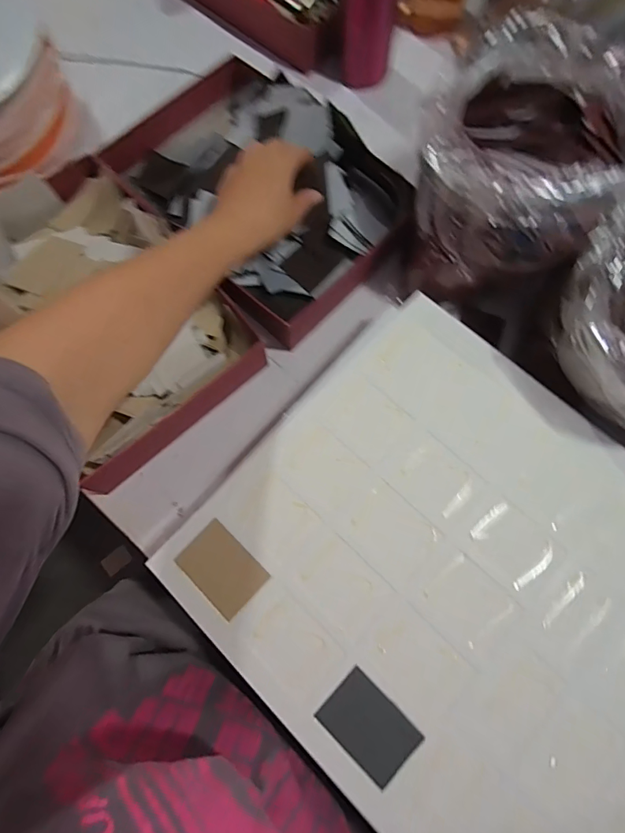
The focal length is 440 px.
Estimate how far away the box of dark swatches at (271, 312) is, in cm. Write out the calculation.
Edge pixels: (178, 95), (359, 286)
Actual span ≈ 28.8 cm
Span in pixels = √((359 - 178)² + (286 - 95)²) = 263 px
Depth = focal length × actual span / span in pixels = 440 × 28.8 / 263 = 48.2 cm
